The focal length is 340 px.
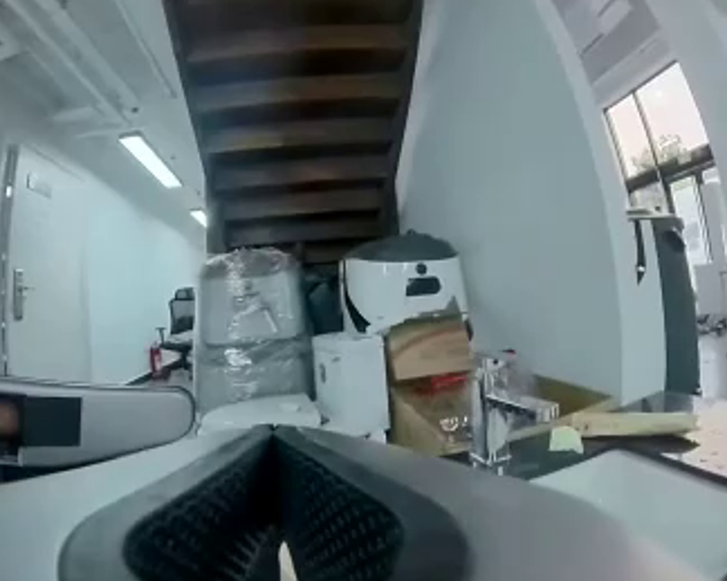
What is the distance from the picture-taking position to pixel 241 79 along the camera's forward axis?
1628mm

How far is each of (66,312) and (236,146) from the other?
6.134ft

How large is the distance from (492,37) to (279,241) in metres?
1.964

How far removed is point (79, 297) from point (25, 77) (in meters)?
1.782

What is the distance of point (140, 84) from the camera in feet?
6.145

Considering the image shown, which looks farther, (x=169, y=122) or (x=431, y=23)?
(x=169, y=122)

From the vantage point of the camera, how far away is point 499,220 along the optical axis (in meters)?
1.456

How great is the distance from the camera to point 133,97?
6.050 ft

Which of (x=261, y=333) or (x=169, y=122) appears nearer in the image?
(x=261, y=333)

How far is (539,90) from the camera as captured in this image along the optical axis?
3.523 ft

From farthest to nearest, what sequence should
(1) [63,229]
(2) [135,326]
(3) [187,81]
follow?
(2) [135,326], (1) [63,229], (3) [187,81]

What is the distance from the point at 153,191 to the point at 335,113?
109.48 inches

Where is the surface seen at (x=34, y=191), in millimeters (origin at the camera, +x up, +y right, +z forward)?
(689, -2253, 1591)

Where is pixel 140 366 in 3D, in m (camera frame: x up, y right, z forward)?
(-0.897, -2.418, 3.169)

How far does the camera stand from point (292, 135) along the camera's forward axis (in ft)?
6.375

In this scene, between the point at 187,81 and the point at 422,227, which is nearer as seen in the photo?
the point at 187,81

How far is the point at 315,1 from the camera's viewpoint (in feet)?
4.408

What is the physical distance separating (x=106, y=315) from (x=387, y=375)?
276.6 centimetres

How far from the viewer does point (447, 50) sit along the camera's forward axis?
156.1 cm

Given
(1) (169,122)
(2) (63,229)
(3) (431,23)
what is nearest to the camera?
(3) (431,23)

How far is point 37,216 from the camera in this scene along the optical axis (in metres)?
1.630

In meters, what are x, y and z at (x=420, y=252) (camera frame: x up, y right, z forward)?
(0.171, 0.262, 1.566)

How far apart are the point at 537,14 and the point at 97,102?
8.730 feet
